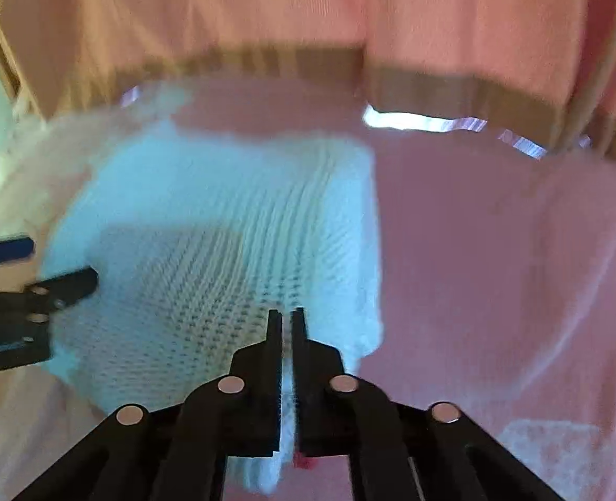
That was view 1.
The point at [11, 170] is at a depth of 38.3 centimetres.
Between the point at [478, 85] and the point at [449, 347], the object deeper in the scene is the point at [478, 85].
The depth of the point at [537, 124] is 30.6 centimetres.
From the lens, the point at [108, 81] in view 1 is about 42.5 centimetres away.
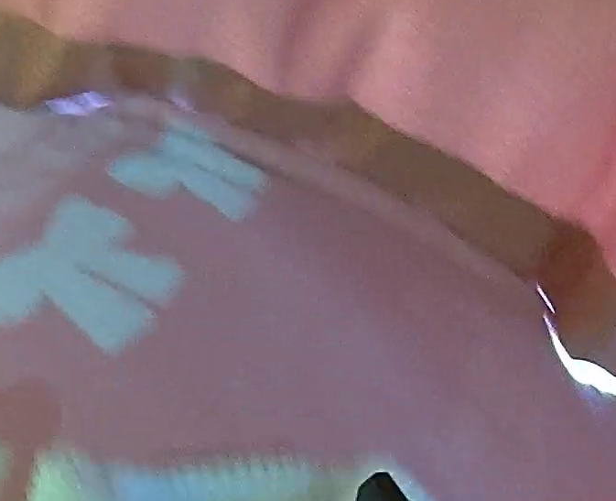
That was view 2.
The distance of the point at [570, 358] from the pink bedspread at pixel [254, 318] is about 26.4 centimetres.
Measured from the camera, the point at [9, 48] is 33.8 centimetres away.
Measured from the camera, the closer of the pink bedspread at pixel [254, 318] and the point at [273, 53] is the pink bedspread at pixel [254, 318].
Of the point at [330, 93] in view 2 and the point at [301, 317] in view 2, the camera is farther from the point at [330, 93] in view 2.
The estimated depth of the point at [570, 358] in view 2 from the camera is 39.7 centimetres.
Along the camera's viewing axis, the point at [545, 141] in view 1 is 31.6 centimetres out.
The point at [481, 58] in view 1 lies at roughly 28.3 centimetres from the camera.
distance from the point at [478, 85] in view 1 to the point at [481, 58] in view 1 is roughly 3.6 centimetres
